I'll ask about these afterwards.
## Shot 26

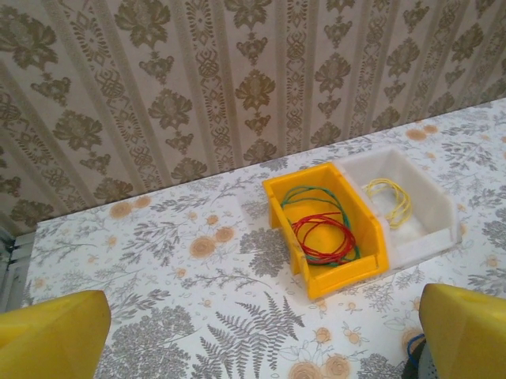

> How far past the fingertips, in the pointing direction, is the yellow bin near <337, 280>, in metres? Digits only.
0.244
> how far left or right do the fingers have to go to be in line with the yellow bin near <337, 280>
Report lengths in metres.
right by 0.105
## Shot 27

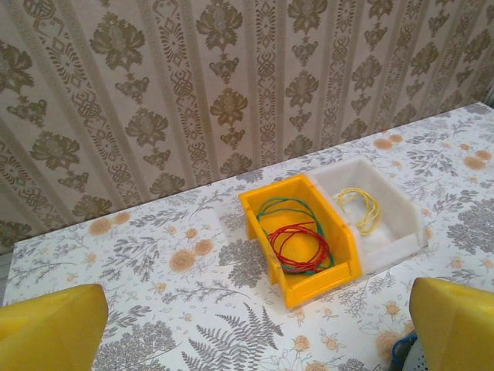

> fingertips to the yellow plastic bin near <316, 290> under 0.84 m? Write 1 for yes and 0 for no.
1
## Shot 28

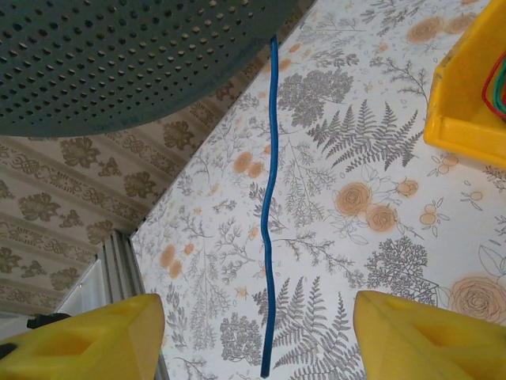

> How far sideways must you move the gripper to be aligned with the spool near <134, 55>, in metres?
left by 0.041
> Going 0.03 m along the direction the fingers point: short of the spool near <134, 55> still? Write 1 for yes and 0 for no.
1
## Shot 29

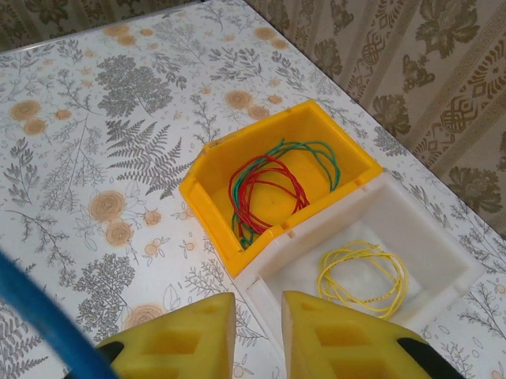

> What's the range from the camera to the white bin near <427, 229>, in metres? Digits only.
0.283
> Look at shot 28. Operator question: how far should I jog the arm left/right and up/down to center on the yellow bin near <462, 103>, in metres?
right by 0.185, up by 0.026
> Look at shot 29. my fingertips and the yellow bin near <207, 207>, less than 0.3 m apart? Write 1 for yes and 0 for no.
1
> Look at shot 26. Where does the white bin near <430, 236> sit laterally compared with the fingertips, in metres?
right by 0.246
